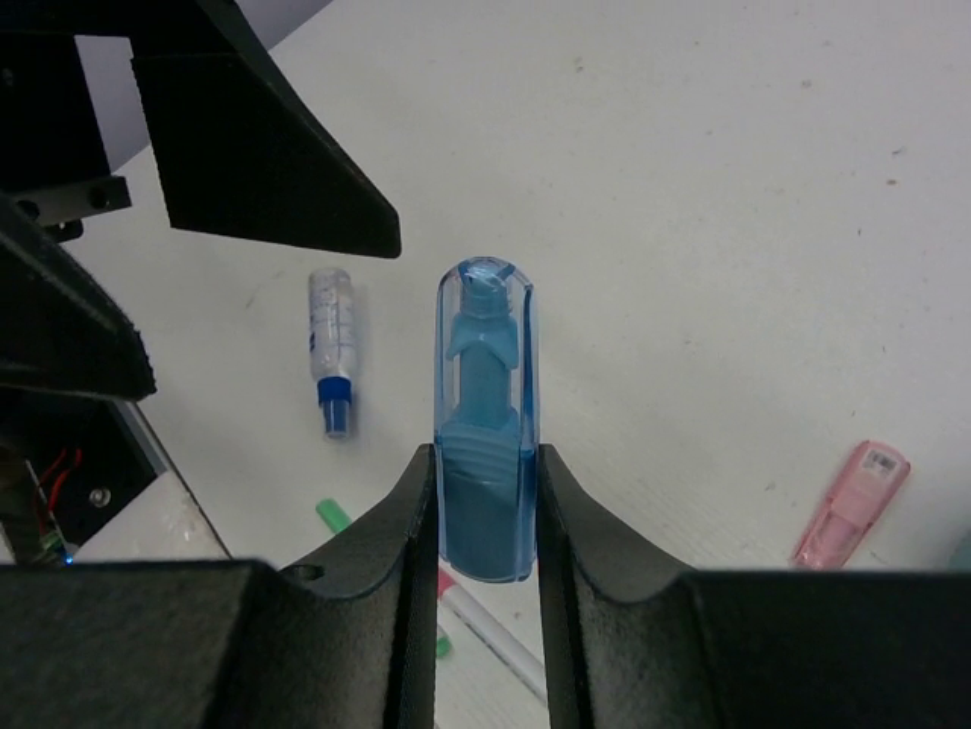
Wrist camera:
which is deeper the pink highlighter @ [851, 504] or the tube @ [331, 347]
the tube
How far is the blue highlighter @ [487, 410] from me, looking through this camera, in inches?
5.1 in
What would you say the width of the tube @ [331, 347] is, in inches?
1.2 in
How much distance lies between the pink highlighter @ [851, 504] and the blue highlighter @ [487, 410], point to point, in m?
0.275 m
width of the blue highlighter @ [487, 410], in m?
0.022 m
